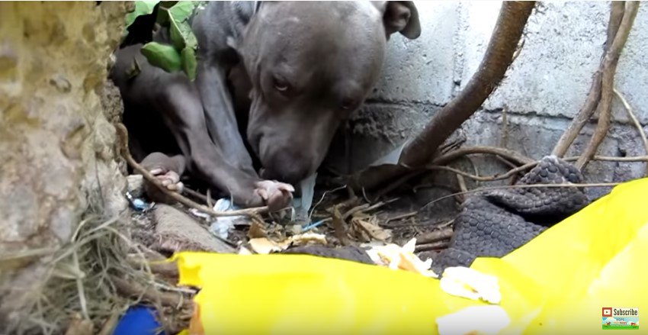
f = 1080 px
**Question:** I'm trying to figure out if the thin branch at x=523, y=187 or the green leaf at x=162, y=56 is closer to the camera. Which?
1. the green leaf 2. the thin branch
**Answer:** 2. the thin branch

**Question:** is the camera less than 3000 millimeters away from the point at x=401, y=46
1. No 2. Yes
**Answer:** 2. Yes

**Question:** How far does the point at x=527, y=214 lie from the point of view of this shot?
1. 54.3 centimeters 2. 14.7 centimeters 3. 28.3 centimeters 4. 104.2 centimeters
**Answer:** 4. 104.2 centimeters

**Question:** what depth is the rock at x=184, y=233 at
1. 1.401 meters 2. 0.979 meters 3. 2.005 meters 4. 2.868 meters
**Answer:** 2. 0.979 meters

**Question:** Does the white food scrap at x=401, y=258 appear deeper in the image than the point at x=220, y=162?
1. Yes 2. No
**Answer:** 2. No

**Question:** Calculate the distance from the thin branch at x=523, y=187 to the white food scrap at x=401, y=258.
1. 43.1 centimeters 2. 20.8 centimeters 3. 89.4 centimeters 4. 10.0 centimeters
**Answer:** 2. 20.8 centimeters

